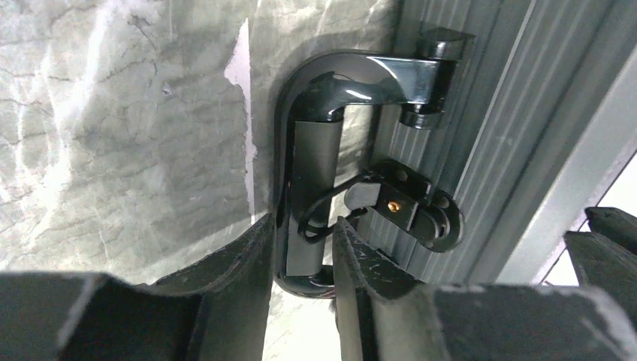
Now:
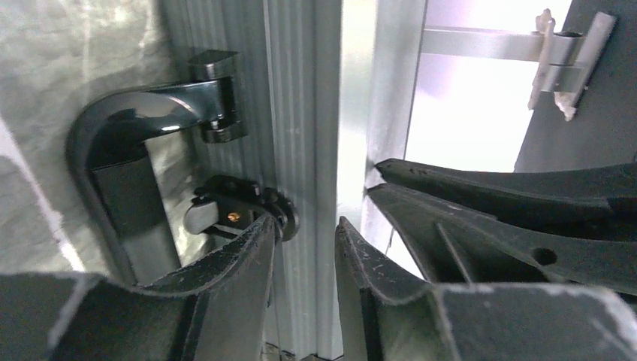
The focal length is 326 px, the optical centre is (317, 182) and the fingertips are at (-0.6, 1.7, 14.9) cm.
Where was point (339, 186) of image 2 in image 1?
[535, 218]
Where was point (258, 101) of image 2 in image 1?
[472, 95]
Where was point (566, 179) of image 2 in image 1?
out of view
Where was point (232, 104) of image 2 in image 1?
[445, 91]
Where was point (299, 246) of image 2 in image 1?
[449, 264]
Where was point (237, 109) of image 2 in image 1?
[447, 98]
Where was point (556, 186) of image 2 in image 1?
out of view
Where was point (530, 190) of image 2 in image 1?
out of view
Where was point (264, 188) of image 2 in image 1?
[437, 189]
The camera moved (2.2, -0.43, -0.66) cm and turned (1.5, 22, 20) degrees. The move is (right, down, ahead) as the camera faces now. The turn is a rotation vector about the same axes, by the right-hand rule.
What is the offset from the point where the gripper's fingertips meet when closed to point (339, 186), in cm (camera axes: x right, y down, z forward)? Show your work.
Same point in image 1: (535, 218)
Lens distortion: small
With the camera's turn undone = (535, 218) rotated by (-1.5, -22, -20) degrees = (388, 175)
Disparity in x = 388 − 339 = 49 px
Pixels from centre = 388 − 317 = 71 px
Depth = (focal length × move right − pixels from centre × move ahead) ÷ disparity = (326 × 2.2 − 71 × (-0.66)) ÷ 49 = (717.2 − (-46.86)) ÷ 49 = 764.06 ÷ 49 = 15.6 cm
Right of the camera = (x − centre x) × depth ÷ focal length = (339 − 317) × 15.6 ÷ 326 = 1.1 cm
Down from the camera = (y − centre y) × depth ÷ focal length = (186 − 182) × 15.6 ÷ 326 = 0.2 cm
Offset = (right, down, depth) − fingertips = (1.1, 0.2, 15.6) − (-0.6, 1.7, 14.9) = (1.7, -1.5, 0.7) cm
Between the fingers? no
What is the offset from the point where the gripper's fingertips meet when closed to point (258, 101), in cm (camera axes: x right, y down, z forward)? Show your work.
Same point in image 1: (472, 95)
Lens distortion: small
With the camera's turn undone = (472, 95) rotated by (-1.5, -22, -20) degrees = (305, 88)
Disparity in x = 305 − 258 = 47 px
Pixels from centre = 305 − 317 = -12 px
Depth = (focal length × move right − pixels from centre × move ahead) ÷ disparity = (326 × 2.2 − (-12) × (-0.66)) ÷ 47 = (717.2 − 7.92) ÷ 47 = 709.28 ÷ 47 = 15.1 cm
Right of the camera = (x − centre x) × depth ÷ focal length = (258 − 317) × 15.1 ÷ 326 = -2.7 cm
Down from the camera = (y − centre y) × depth ÷ focal length = (101 − 182) × 15.1 ÷ 326 = -3.8 cm
Offset = (right, down, depth) − fingertips = (-2.7, -3.8, 15.1) − (-0.6, 1.7, 14.9) = (-2.1, -5.5, 0.2) cm
Between the fingers? no
